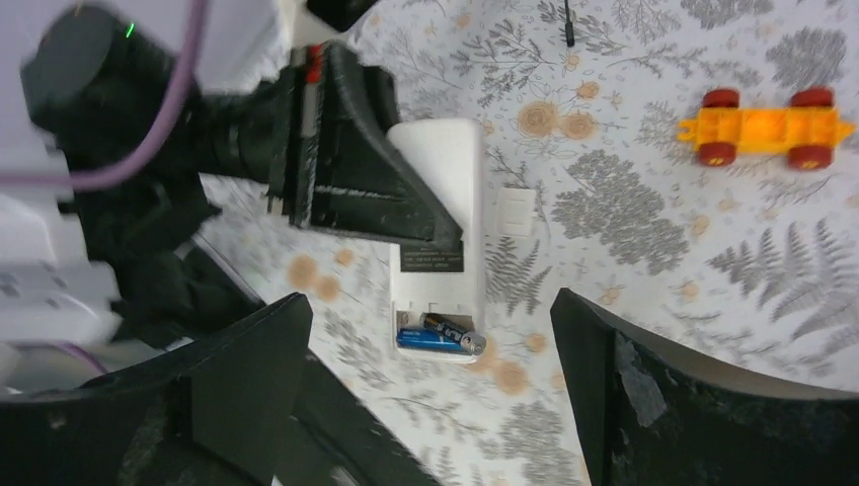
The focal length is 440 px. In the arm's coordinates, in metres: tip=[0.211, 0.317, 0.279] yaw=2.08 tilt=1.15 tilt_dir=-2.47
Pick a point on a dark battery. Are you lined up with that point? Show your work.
Dark battery: at (437, 323)
Spot straight below the gripper: (538, 337)
Offset right in the picture ~ -0.030 m
Offset up in the picture ~ 0.000 m
Picture right, in the arm's axes = (cos(yaw), sin(yaw)) = (cos(2.08), sin(2.08)) = (-0.487, 0.873)
Picture up, in the arm's axes = (-sin(yaw), cos(yaw)) = (-0.873, -0.487)
Move = offset right * picture right + offset up * picture up = -0.030 * (-0.487, 0.873) + 0.000 * (-0.873, -0.487) = (0.015, -0.026) m
New position = tip + move = (0.211, 0.317) + (0.015, -0.026) = (0.226, 0.291) m
Length of the move = sqrt(0.015**2 + (-0.026)**2) = 0.030 m
Lined up (within 0.02 m)? 0.030 >= 0.02, so no
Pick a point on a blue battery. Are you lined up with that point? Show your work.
Blue battery: at (412, 338)
Spot straight below the gripper: (538, 337)
Offset right in the picture ~ -0.046 m
Offset up in the picture ~ -0.008 m
Picture right, in the arm's axes = (cos(yaw), sin(yaw)) = (cos(2.08), sin(2.08)) = (-0.487, 0.873)
Picture up, in the arm's axes = (-sin(yaw), cos(yaw)) = (-0.873, -0.487)
Move = offset right * picture right + offset up * picture up = -0.046 * (-0.487, 0.873) + (-0.008) * (-0.873, -0.487) = (0.029, -0.036) m
New position = tip + move = (0.211, 0.317) + (0.029, -0.036) = (0.240, 0.281) m
Length of the move = sqrt(0.029**2 + (-0.036)**2) = 0.046 m
Lined up (within 0.02 m)? 0.046 >= 0.02, so no
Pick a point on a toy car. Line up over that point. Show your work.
Toy car: at (800, 131)
Spot straight below the gripper: (538, 337)
Offset right in the picture ~ 0.218 m
Offset up in the picture ~ 0.156 m
Picture right, in the arm's axes = (cos(yaw), sin(yaw)) = (cos(2.08), sin(2.08)) = (-0.487, 0.873)
Picture up, in the arm's axes = (-sin(yaw), cos(yaw)) = (-0.873, -0.487)
Move = offset right * picture right + offset up * picture up = 0.218 * (-0.487, 0.873) + 0.156 * (-0.873, -0.487) = (-0.242, 0.114) m
New position = tip + move = (0.211, 0.317) + (-0.242, 0.114) = (-0.031, 0.431) m
Length of the move = sqrt((-0.242)**2 + 0.114**2) = 0.268 m
Lined up before moving (within 0.02 m)? 0.268 >= 0.02, so no
